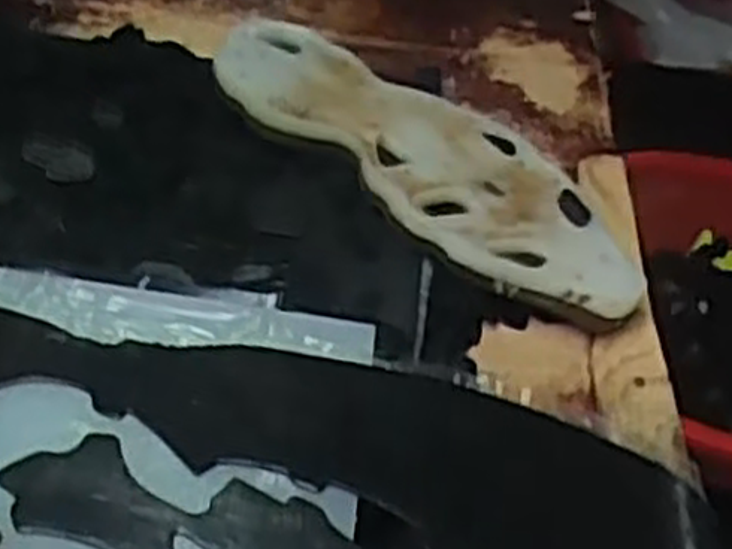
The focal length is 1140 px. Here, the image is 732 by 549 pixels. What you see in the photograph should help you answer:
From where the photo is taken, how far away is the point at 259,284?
57.3 centimetres

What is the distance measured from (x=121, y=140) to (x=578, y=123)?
0.953 ft

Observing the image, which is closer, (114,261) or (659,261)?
(114,261)

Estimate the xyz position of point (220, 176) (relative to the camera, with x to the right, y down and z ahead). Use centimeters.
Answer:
(-8.0, -5.3, 61.9)

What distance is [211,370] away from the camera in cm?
47.8

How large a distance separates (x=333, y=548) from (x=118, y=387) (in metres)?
0.11

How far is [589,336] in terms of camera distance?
59.4cm

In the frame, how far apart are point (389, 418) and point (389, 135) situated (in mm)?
207

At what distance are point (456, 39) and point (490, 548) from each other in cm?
42.1

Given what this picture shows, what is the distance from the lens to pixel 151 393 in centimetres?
45.7

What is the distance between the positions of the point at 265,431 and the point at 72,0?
405mm

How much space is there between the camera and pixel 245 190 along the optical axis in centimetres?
61.7

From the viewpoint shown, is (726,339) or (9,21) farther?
(726,339)

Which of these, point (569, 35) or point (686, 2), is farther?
point (686, 2)

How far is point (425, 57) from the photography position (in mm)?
751

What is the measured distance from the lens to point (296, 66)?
2.166 ft

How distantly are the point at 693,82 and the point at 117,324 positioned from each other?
1.42 m

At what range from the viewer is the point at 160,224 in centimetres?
59.2

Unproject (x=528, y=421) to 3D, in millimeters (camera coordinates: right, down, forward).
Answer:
(68, 63, 494)

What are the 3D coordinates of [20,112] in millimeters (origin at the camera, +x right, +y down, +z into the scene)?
(-194, -91, 628)

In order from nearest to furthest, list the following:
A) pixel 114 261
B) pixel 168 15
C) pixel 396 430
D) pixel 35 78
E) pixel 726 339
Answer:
pixel 396 430 → pixel 114 261 → pixel 35 78 → pixel 168 15 → pixel 726 339

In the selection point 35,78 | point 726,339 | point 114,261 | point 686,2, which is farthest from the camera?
point 686,2

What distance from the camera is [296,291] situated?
1.885 ft
